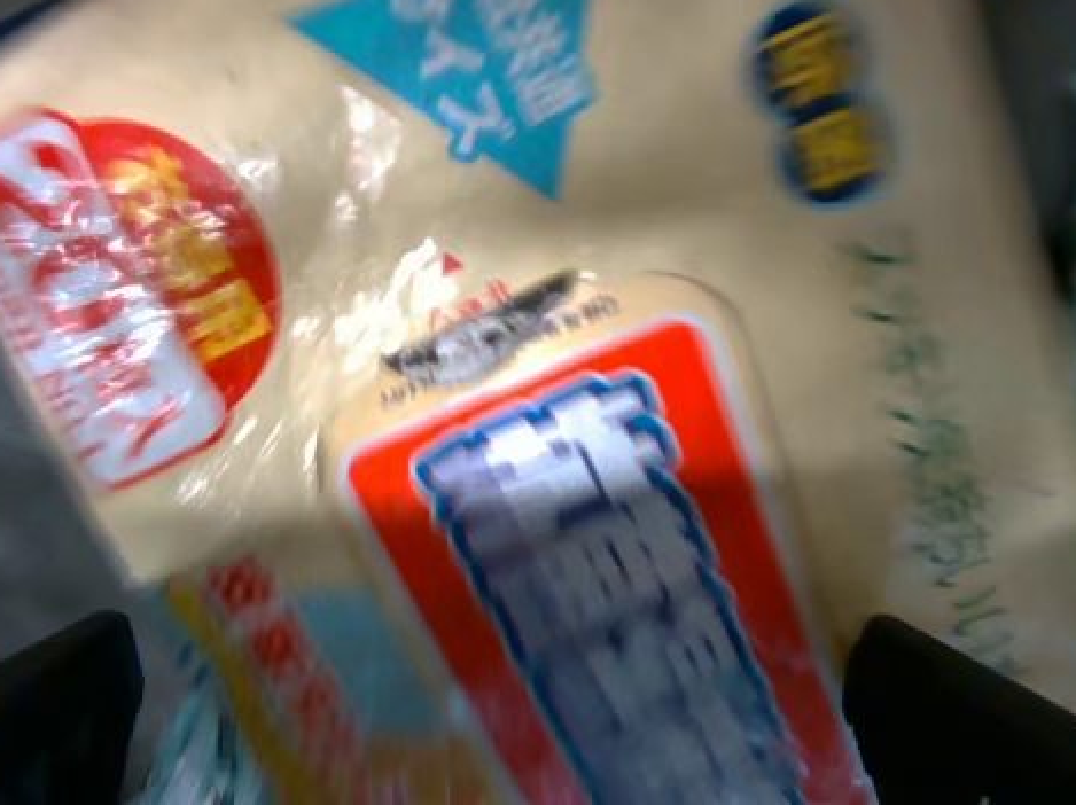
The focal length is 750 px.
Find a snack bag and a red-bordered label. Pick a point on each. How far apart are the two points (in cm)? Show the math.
Snack bag: pixel (418, 244), depth ≈ 7.5 cm
Red-bordered label: pixel (111, 251), depth ≈ 7.6 cm
Offset across the image ≈ 3.2 cm
Depth offset = 7.6 - 7.5 = 0.1 cm
Straight-line distance = √(offset across the image² + depth offset²) = √(3.2² + 0.1²) = 3.2 cm
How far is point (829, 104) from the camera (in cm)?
7.3
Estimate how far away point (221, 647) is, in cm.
8.8
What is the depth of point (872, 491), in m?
0.085
